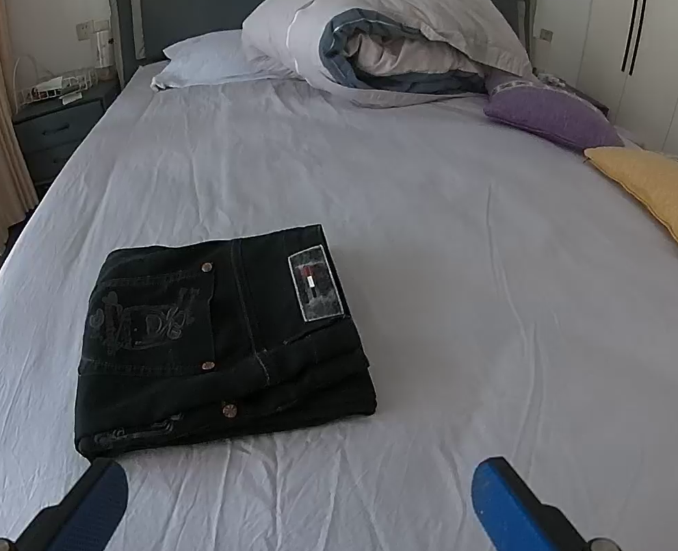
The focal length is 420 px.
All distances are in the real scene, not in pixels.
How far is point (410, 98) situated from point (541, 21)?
6.521 ft

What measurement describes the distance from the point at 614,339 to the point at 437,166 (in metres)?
0.460

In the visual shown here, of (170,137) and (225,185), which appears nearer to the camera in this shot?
(225,185)

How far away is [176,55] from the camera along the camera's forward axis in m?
1.401

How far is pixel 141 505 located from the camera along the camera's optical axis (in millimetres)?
248

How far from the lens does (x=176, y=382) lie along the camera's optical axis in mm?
300

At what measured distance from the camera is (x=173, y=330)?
0.354m

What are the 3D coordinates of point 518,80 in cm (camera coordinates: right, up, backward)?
(57.4, 62.9, -115.2)

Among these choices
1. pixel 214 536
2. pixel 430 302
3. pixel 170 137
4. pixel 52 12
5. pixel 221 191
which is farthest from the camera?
pixel 52 12

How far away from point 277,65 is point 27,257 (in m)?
1.018

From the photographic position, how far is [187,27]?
157.9 centimetres

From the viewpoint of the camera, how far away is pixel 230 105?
103.7 cm

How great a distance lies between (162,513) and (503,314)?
391 mm

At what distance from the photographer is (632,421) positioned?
1.099 ft

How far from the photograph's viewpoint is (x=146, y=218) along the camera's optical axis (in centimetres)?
57.1

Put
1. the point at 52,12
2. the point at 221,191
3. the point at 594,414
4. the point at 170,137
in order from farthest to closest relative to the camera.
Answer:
the point at 52,12 → the point at 170,137 → the point at 221,191 → the point at 594,414

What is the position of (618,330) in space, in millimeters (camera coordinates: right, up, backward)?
(354, -54, -447)

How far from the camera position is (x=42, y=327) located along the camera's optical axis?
387 mm

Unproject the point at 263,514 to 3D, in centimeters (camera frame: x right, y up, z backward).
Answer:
(-5.0, -16.3, -25.4)

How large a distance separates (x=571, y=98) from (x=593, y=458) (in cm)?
105.6

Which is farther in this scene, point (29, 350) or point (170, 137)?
point (170, 137)

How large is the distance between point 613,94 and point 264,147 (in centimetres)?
263.1
